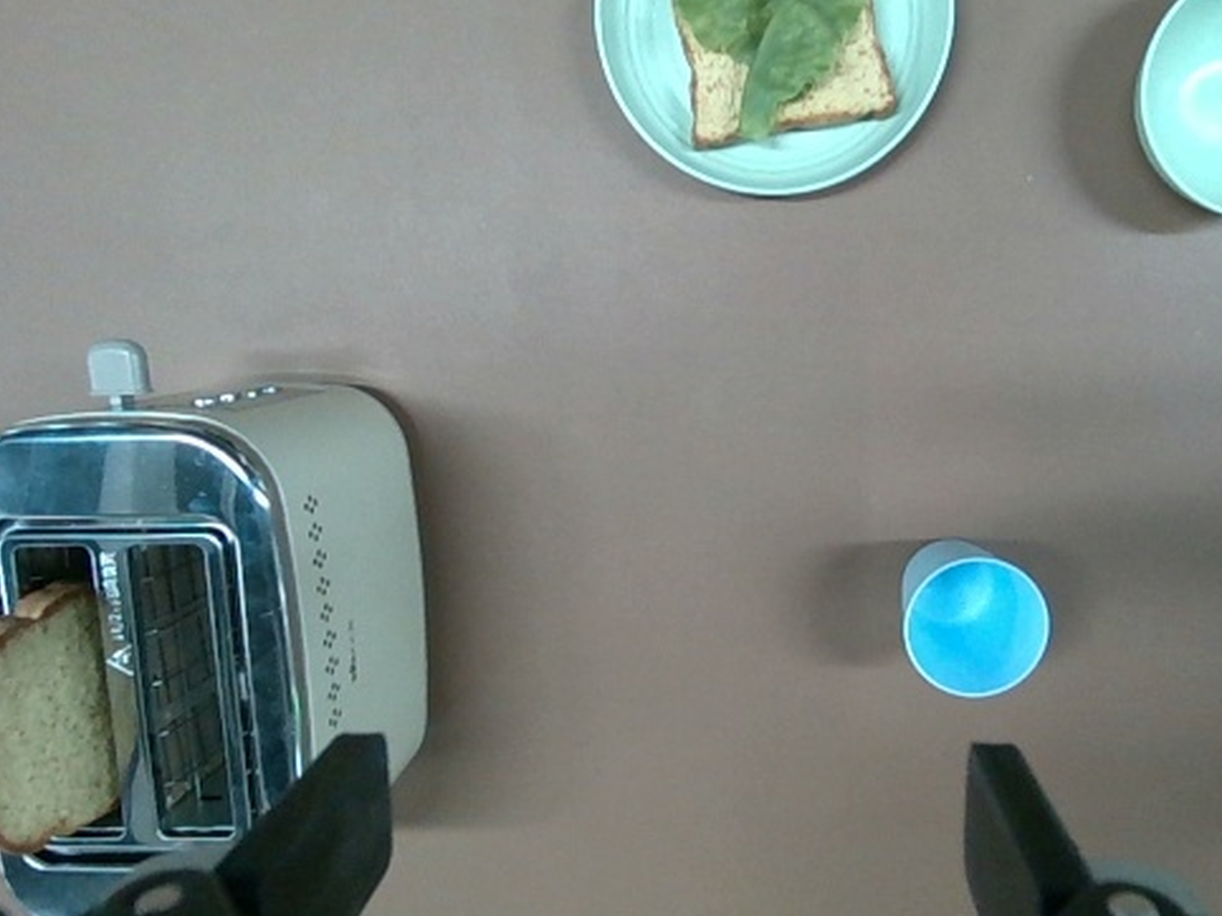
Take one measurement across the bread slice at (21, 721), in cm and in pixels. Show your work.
Actual size ≈ 10.5 cm
Edges: (6, 615), (40, 848)
Size in the image = sqrt((40 - 6)^2 + (848 - 615)^2) = 235 px
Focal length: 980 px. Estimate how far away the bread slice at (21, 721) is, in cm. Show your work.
Distance = focal length * actual size / size in the image = 980 * 10.5 / 235 = 43.8 cm
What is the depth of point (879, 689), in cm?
61.5
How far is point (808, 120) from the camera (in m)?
0.55
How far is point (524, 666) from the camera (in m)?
0.62
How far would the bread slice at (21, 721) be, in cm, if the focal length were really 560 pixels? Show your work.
Distance = focal length * actual size / size in the image = 560 * 10.5 / 235 = 25.0 cm
